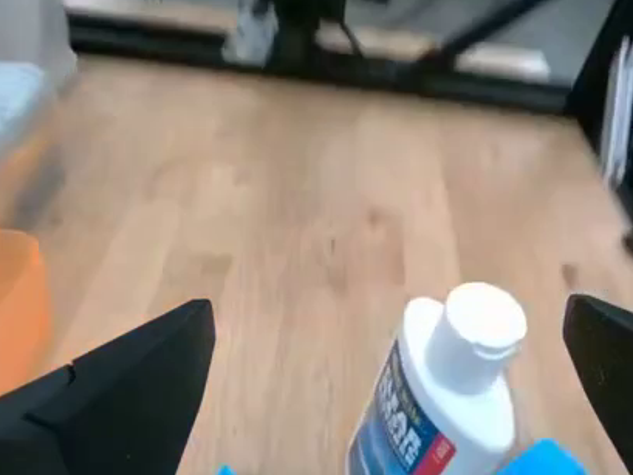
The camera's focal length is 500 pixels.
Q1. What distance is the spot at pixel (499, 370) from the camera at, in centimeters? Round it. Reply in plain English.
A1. Looking through the camera, the spot at pixel (499, 370) is about 16 cm away.

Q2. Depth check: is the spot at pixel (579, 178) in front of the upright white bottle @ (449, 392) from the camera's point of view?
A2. no

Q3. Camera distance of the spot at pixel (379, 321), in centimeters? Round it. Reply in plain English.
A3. The spot at pixel (379, 321) sits 38 cm from the camera.

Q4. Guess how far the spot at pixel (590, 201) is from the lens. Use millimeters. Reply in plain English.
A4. The spot at pixel (590, 201) appears at a camera distance of 509 mm.

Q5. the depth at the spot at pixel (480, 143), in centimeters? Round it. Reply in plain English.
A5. Seen from the camera, the spot at pixel (480, 143) lies at a depth of 56 cm.

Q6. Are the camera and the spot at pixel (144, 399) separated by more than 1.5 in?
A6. yes

